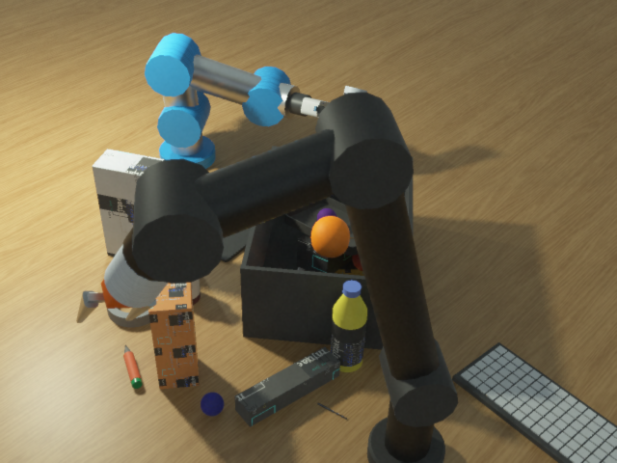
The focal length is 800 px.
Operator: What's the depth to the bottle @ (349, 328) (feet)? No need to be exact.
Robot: In camera coordinates, the bottle @ (349, 328) has a depth of 4 ft.
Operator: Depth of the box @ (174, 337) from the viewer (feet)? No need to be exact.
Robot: The box @ (174, 337) lies at roughly 4 ft from the camera.
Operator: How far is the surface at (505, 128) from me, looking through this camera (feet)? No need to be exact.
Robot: The depth of the surface at (505, 128) is 7 ft.
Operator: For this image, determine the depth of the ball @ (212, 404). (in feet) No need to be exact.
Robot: The distance from the camera to the ball @ (212, 404) comes out to 4 ft.
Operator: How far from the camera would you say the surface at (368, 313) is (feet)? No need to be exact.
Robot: The camera sees the surface at (368, 313) at a depth of 5 ft.
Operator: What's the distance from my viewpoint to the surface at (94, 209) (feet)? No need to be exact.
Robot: The surface at (94, 209) sits 6 ft from the camera.
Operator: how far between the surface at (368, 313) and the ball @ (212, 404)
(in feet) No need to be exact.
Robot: The Euclidean distance from the surface at (368, 313) to the ball @ (212, 404) measures 1 ft.
